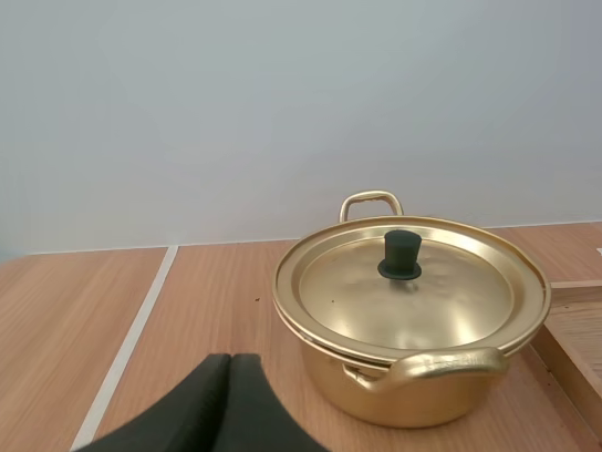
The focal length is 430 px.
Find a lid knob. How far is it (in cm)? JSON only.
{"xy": [400, 266], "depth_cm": 26.7}
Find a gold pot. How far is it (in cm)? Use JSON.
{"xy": [410, 310], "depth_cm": 24.6}
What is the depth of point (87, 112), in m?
0.43
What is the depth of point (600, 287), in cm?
33.3
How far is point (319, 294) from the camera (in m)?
0.27
